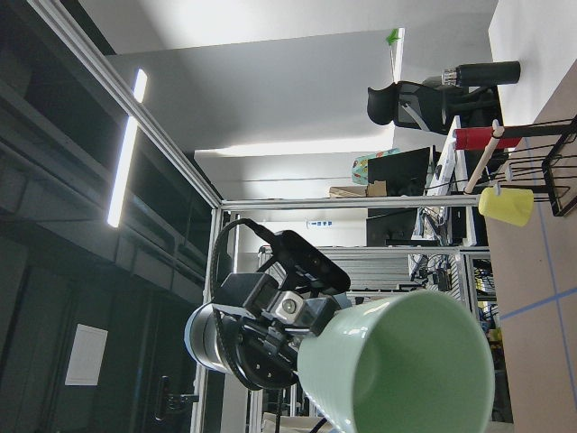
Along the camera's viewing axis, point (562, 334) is 87.6 centimetres out.
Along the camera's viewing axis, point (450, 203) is 139.3 centimetres out.
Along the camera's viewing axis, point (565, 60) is 102.2 centimetres out.
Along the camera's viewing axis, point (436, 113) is 299.7 centimetres out.
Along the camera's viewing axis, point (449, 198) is 139.4 centimetres out.
